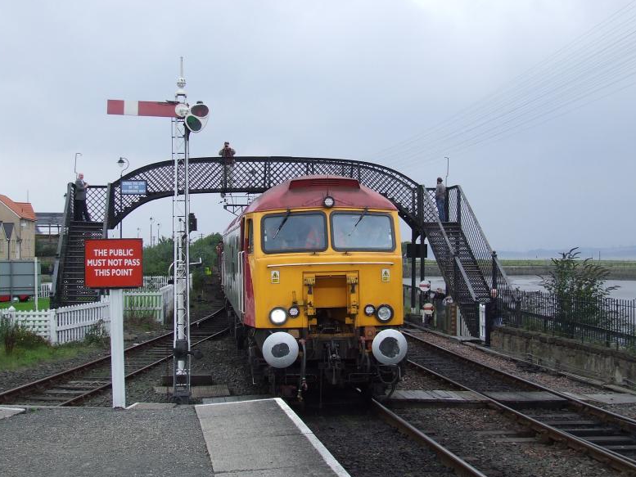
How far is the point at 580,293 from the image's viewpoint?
50.6 ft

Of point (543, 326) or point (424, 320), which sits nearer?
point (543, 326)

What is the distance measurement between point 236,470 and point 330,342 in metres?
3.53

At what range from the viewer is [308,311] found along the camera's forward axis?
9012 mm

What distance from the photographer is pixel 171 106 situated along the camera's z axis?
406 inches

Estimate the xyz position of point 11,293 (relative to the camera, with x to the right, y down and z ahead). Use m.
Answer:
(-7.63, 1.37, 16.51)

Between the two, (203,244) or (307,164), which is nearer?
(307,164)

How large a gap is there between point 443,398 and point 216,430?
4.36 m

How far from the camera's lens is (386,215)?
9890mm

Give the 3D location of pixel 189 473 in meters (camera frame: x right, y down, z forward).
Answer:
(-1.07, 1.96, 5.51)

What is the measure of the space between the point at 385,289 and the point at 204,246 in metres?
41.4

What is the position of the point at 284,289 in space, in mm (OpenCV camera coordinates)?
(-462, 699, 9107)

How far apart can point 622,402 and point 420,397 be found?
3.10m

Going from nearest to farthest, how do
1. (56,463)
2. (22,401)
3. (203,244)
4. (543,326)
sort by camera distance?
(56,463) < (22,401) < (543,326) < (203,244)

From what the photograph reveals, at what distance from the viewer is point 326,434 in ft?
27.3

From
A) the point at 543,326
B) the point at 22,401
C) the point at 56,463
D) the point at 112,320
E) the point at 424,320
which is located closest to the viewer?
the point at 56,463

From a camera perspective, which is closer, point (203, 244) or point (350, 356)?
point (350, 356)

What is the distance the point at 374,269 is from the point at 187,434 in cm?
365

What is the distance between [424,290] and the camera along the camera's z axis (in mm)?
23454

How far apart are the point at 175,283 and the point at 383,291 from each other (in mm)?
3389

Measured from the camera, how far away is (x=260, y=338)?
919cm

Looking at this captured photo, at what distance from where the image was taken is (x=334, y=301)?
9379 millimetres

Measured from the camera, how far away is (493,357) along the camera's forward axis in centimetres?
1510
